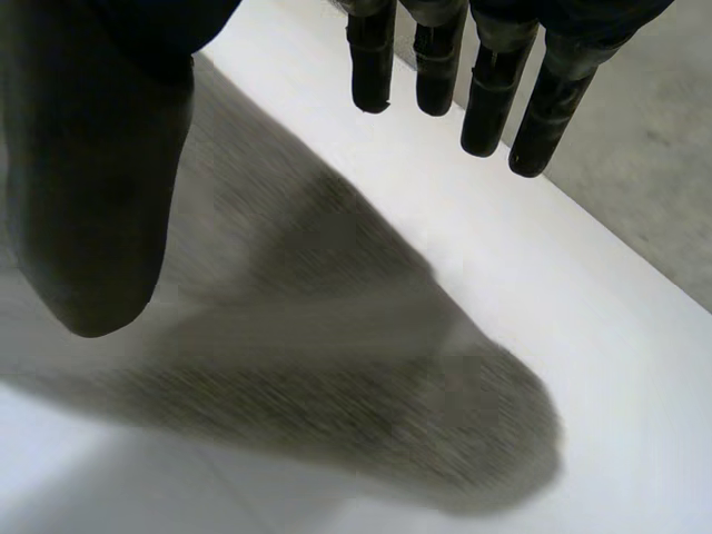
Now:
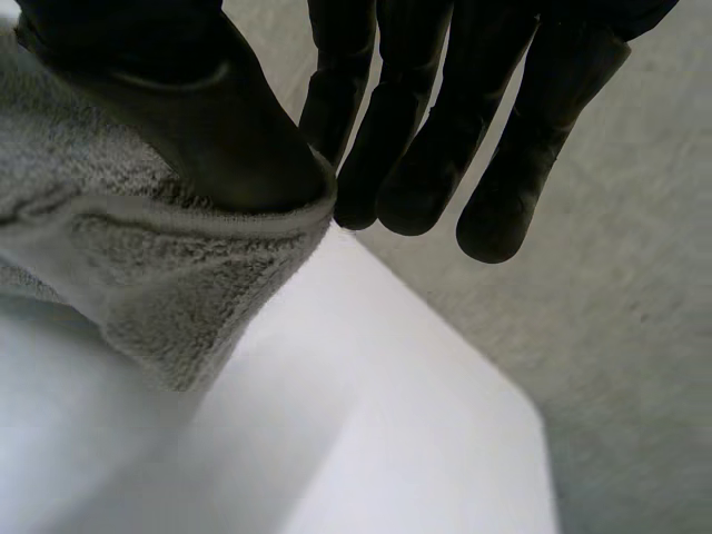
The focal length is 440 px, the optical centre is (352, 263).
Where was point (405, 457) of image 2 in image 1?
[563, 390]
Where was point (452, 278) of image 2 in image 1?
[615, 166]
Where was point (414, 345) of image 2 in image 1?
[564, 248]
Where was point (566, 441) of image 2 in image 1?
out of view
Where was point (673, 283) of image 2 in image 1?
out of view
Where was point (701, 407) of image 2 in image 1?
out of view
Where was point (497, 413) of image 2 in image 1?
[685, 340]
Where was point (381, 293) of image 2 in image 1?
[516, 185]
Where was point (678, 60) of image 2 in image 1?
out of view
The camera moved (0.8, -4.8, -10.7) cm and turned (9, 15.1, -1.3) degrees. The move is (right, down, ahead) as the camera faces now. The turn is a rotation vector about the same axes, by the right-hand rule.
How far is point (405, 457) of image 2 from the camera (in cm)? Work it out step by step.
In image 1: (563, 390)
Lens distortion: small
Without the rotation = (563, 390) rotated by (-9, -15.1, 1.3) degrees = (438, 458)
Parallax in x = 438 − 405 = 33 px
Pixels from centre = 438 − 352 = 86 px
Depth = (focal length × move right − pixels from centre × move ahead) / parallax = (440 × 0.8 − 86 × (-10.7)) / 33 = (352 − (-920.2)) / 33 = 1272.2 / 33 = 38.6 cm
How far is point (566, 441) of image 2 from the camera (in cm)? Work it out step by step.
In image 1: out of view, so can't triangulate
Estimated depth ≈ 70.4 cm
